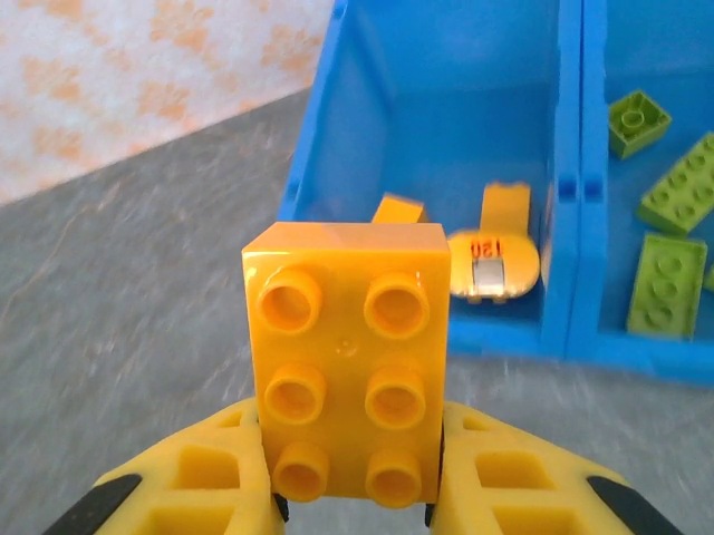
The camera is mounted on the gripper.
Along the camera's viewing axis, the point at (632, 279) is 27 centimetres out.
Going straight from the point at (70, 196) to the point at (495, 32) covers 47 centimetres.
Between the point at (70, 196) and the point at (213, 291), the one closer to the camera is the point at (213, 291).
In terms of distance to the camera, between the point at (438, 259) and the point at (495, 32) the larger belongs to the point at (495, 32).
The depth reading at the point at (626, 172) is 30 centimetres.
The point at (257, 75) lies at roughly 42 centimetres from the camera.
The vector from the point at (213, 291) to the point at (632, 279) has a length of 32 centimetres.
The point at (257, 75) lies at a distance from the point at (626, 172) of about 33 centimetres.
